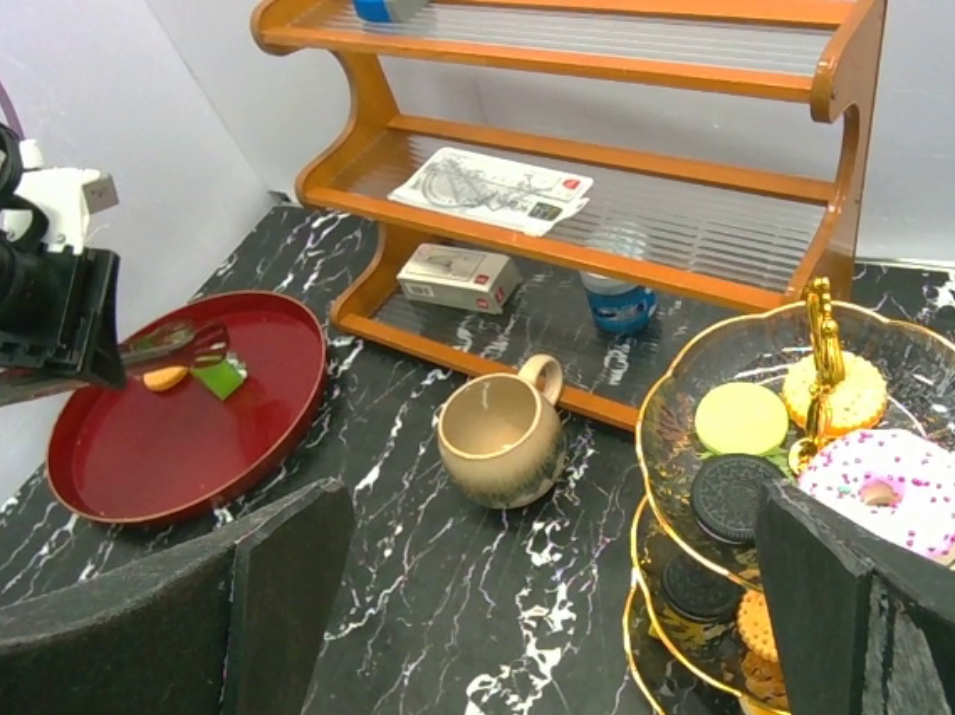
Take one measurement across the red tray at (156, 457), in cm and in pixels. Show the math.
Physical span ≈ 29.7 cm
Opposite edges: (84, 515), (303, 307)
Span in pixels = √((303 − 84)² + (515 − 307)²) = 302 px
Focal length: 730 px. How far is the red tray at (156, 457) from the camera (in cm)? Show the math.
Depth = focal length × physical span ÷ span in pixels = 730 × 29.7 ÷ 302 = 71.8 cm
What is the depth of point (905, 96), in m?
0.609
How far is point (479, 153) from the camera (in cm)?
68.5
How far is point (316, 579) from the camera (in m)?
0.129
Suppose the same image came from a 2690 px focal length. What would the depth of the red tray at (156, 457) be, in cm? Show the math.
Depth = focal length × physical span ÷ span in pixels = 2690 × 29.7 ÷ 302 = 264.5 cm
